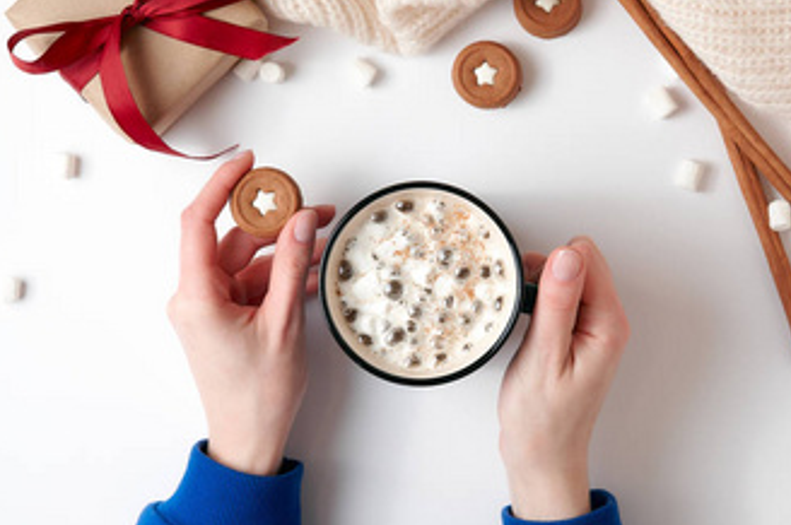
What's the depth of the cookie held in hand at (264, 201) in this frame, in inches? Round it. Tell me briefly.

The camera is 20 inches from the cookie held in hand at (264, 201).

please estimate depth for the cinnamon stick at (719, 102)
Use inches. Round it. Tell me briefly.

21 inches.

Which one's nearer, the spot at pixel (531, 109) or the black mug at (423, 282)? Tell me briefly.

I'd say the black mug at (423, 282).

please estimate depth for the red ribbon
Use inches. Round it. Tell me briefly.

20 inches from the camera.

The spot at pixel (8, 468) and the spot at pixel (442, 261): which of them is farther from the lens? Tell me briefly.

That would be the spot at pixel (8, 468).

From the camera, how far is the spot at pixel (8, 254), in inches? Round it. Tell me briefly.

22 inches or so.

